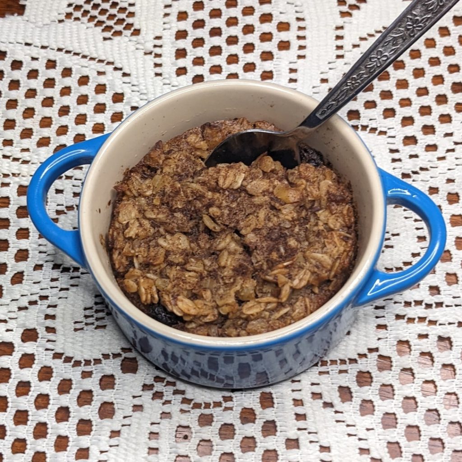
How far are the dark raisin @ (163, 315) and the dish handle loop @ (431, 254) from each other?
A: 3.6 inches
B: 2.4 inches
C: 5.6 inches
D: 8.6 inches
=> A
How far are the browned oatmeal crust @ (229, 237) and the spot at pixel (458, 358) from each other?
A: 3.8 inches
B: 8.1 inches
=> A
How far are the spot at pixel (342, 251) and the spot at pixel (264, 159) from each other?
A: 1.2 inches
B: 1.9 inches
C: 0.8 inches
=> B
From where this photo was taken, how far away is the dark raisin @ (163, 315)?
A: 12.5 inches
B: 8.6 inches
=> A
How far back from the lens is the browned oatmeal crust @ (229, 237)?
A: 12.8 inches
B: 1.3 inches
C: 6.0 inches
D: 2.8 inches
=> A
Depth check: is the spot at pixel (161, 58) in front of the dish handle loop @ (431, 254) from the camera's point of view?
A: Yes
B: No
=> B
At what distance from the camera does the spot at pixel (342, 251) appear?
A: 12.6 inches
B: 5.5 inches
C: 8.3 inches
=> A
